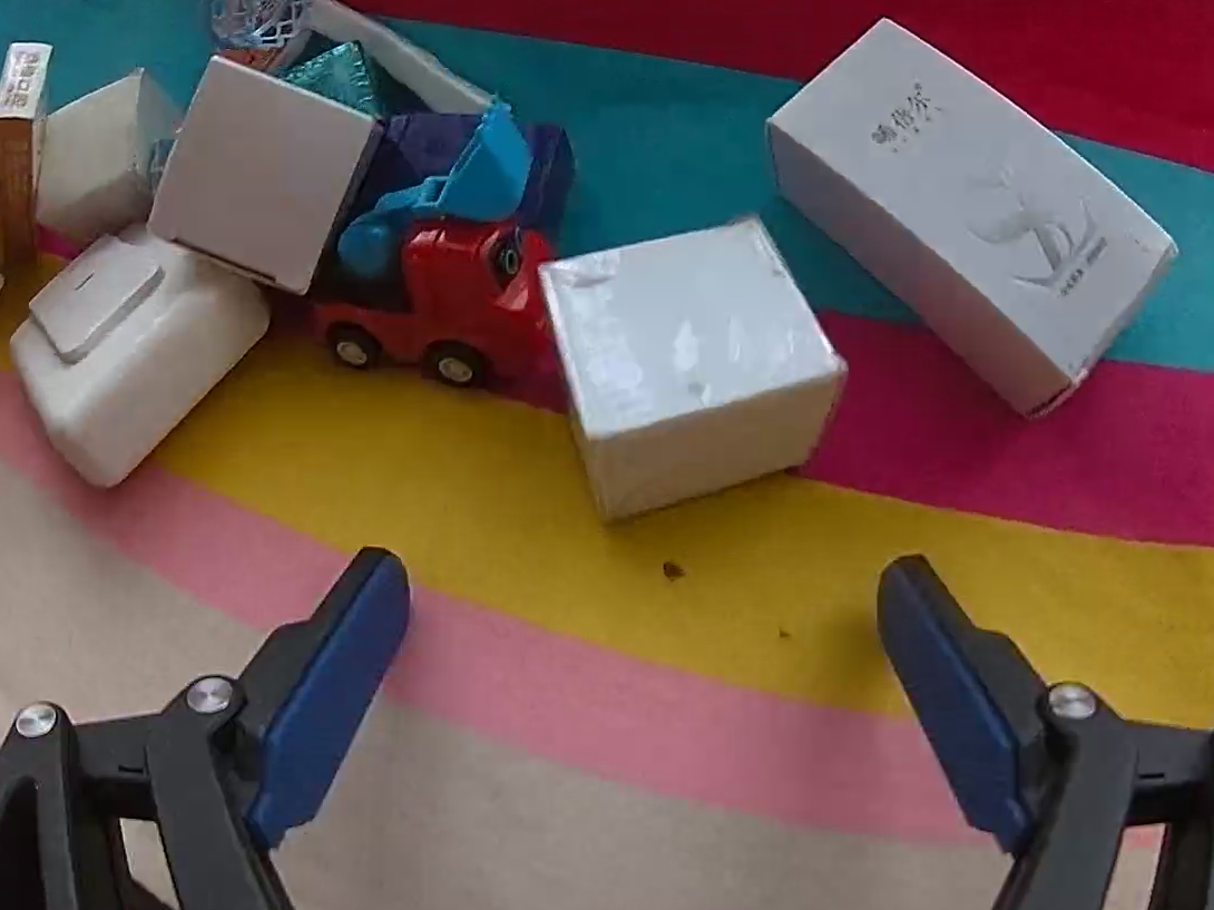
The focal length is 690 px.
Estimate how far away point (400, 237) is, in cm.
13.7
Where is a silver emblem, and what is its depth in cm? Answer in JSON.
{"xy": [1030, 227], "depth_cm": 11.8}
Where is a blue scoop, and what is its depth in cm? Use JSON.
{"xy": [485, 170], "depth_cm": 13.2}
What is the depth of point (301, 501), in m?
0.134
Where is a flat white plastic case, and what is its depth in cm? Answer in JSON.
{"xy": [134, 343], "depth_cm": 12.6}
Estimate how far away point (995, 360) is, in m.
0.132
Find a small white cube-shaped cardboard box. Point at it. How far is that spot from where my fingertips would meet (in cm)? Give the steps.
Where the fingertips would meet: pixel (650, 561), depth ~ 12.9 cm
Small white cube-shaped cardboard box: pixel (692, 362), depth ~ 11.8 cm
Ahead = object depth - fingertip depth = 11.8 - 12.9 = -1.1 cm
Right of the fingertips ~ 0.7 cm
Down from the fingertips ~ -3.8 cm
Straight-line distance = sqrt(ahead**2 + right**2 + down**2) = sqrt((-1.1)**2 + 0.7**2 + (-3.8)**2) = 4.0 cm
